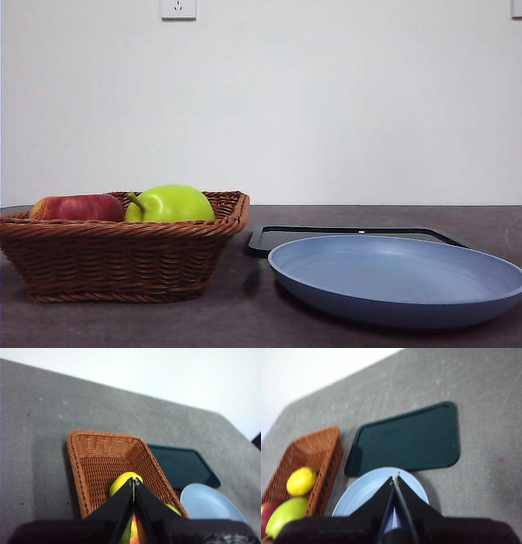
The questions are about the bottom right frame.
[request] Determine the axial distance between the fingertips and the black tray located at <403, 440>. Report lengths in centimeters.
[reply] 27.7
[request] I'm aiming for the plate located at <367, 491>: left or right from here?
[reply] left
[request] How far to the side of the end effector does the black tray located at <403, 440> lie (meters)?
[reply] 0.020 right
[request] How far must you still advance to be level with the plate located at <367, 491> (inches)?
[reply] 8.3
